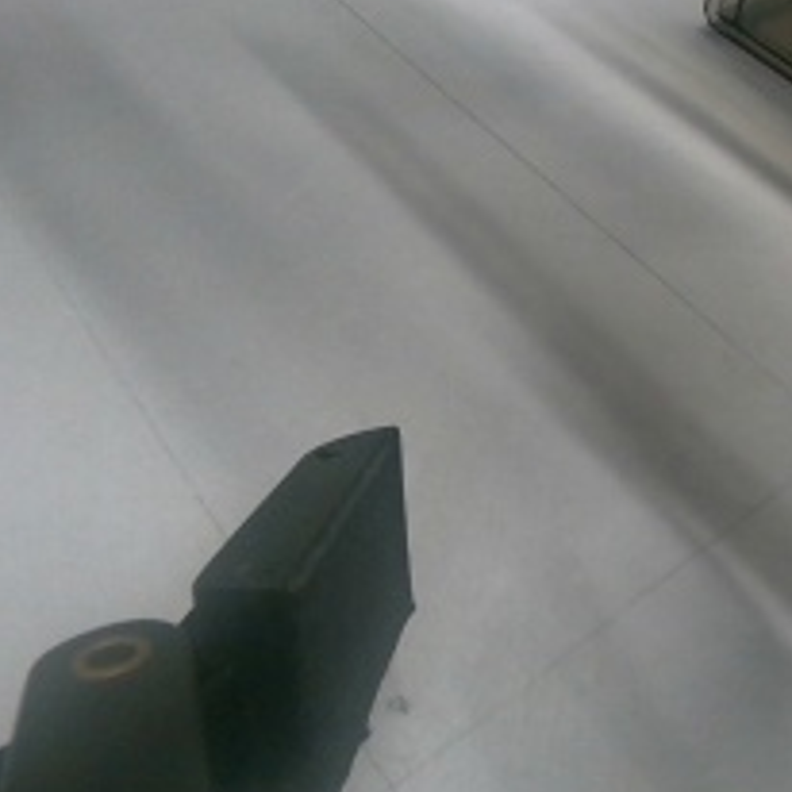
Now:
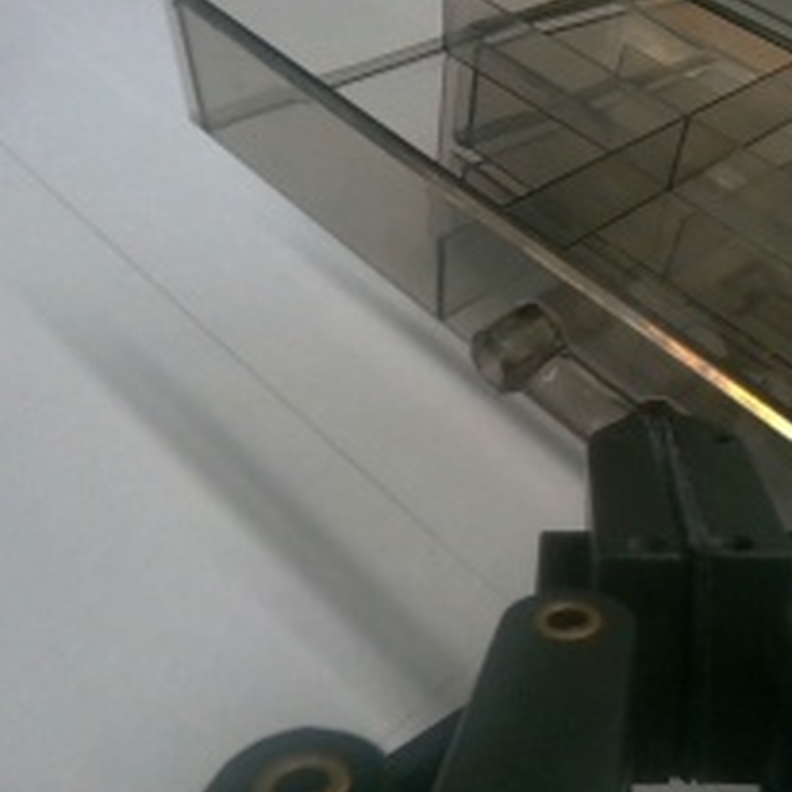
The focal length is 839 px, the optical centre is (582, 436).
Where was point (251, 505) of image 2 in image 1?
[510, 287]
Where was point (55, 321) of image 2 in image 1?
[288, 79]
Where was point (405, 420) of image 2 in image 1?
[683, 209]
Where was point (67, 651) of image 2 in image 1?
[312, 426]
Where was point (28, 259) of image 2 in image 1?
[258, 16]
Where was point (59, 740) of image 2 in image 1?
hidden
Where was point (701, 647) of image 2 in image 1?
moved
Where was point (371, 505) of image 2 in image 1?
[648, 299]
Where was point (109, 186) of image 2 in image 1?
out of view
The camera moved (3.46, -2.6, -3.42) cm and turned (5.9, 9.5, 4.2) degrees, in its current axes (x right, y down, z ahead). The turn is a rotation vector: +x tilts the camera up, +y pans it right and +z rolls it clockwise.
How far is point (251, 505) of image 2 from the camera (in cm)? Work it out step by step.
Same point in image 1: (510, 287)
Lens distortion: small
Corrected for the turn = (510, 287) rotated by (-5.9, -9.5, -4.2) degrees = (360, 383)
Parallax in y = 383 − 505 = -122 px
Pixels from centre = 383 − 436 = -53 px
Depth = (focal length × move down − pixels from centre × move ahead) ÷ parallax = (839 × (-2.6) − (-53) × (-3.42)) ÷ (-122) = (-2181.4 − 181.26) ÷ (-122) = -2362.66 ÷ (-122) = 19.4 cm
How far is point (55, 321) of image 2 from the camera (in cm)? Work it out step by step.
Same point in image 1: (288, 79)
Lens distortion: small
Corrected for the turn = (288, 79) rotated by (-5.9, -9.5, -4.2) degrees = (111, 182)
Parallax in y = 182 − 321 = -139 px
Pixels from centre = 182 − 436 = -254 px
Depth = (focal length × move down − pixels from centre × move ahead) ÷ parallax = (839 × (-2.6) − (-254) × (-3.42)) ÷ (-139) = (-2181.4 − 868.68) ÷ (-139) = -3050.08 ÷ (-139) = 21.9 cm
